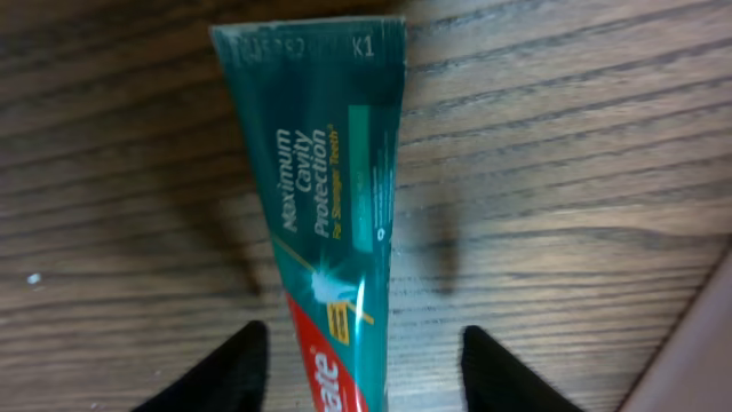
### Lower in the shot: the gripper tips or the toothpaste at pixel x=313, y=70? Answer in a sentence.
The gripper tips are lower in the shot.

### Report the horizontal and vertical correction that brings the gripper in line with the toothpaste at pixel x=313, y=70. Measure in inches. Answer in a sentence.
The planar move that aligns the end effector with the toothpaste at pixel x=313, y=70 is 0.3in to the left and 2.6in up.

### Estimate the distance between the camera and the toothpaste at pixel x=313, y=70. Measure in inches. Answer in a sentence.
From the lens, the toothpaste at pixel x=313, y=70 is about 2.4in away.

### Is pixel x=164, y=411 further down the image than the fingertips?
Yes.

